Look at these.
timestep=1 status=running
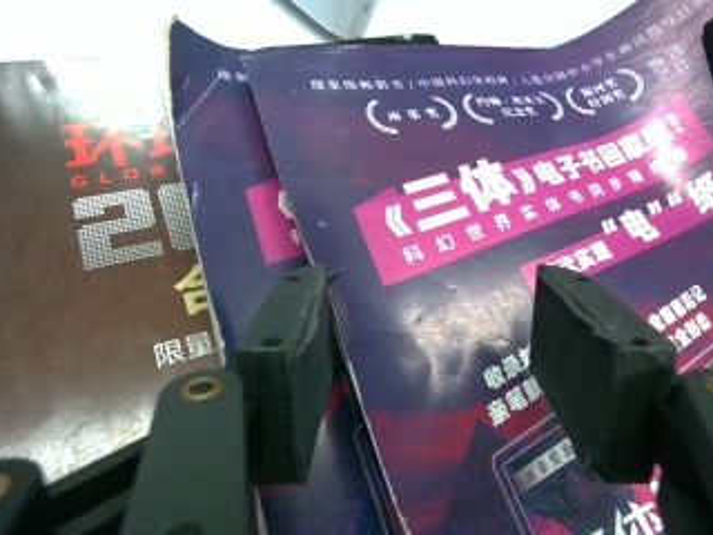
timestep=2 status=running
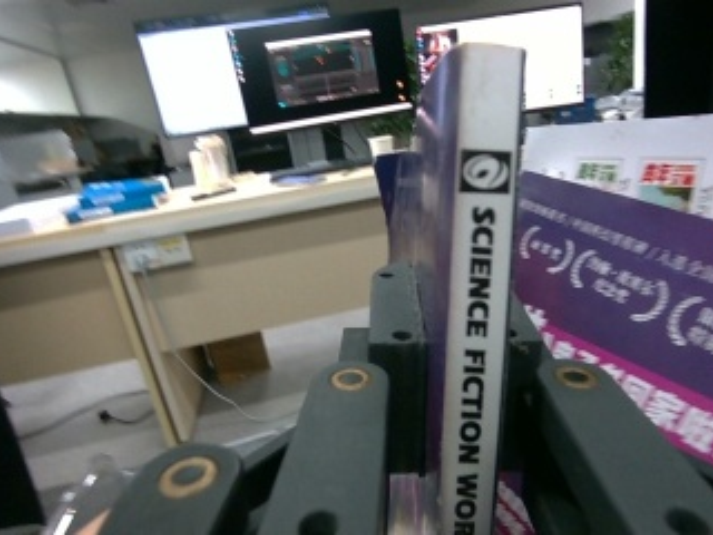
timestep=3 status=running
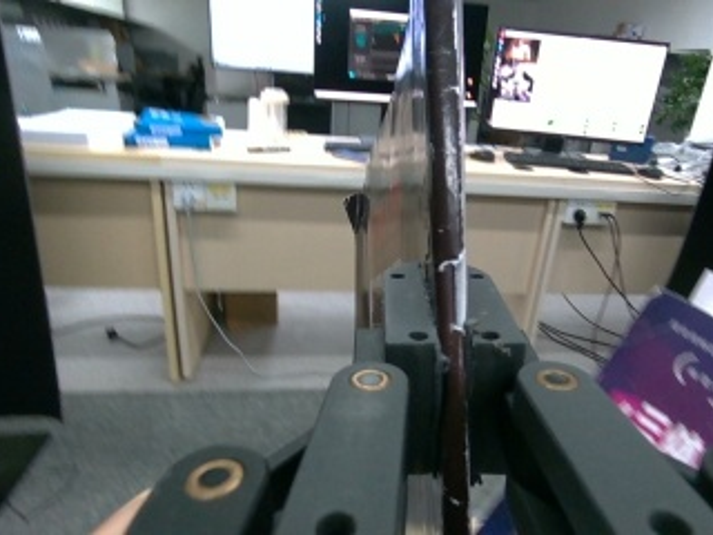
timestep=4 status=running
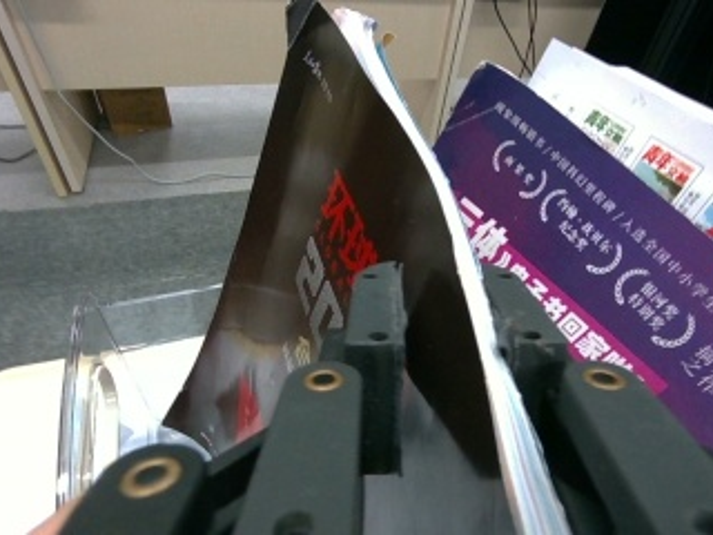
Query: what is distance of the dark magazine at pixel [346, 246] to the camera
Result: Approximately 15.6 centimetres.
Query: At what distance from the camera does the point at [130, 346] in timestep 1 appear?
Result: Maybe 11.2 centimetres.
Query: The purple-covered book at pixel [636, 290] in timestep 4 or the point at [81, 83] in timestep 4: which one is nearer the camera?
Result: The purple-covered book at pixel [636, 290] in timestep 4, it seems.
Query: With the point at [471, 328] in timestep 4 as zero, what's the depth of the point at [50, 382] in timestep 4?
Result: 29.2 centimetres.
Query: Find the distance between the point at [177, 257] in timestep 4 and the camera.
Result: The camera is 136.3 centimetres from the point at [177, 257] in timestep 4.
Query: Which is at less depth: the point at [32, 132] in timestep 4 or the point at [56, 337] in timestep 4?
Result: The point at [56, 337] in timestep 4 is closest.
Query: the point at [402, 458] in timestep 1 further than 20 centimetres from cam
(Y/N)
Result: N
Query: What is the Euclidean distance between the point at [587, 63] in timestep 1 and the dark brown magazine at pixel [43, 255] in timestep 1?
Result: They're about 18.7 centimetres apart.
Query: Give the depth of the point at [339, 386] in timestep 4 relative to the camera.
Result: Somewhere near 6.8 centimetres.
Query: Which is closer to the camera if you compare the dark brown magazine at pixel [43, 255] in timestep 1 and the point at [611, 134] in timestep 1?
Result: That's the dark brown magazine at pixel [43, 255] in timestep 1.
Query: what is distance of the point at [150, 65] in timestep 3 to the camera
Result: Close to 451.2 centimetres.
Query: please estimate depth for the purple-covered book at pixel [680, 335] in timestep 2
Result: Estimated at 11.9 centimetres.
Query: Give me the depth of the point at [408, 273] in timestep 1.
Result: The point at [408, 273] in timestep 1 sits about 11.6 centimetres away.
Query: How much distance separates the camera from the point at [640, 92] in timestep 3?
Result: It's roughly 163.8 centimetres from the lens.
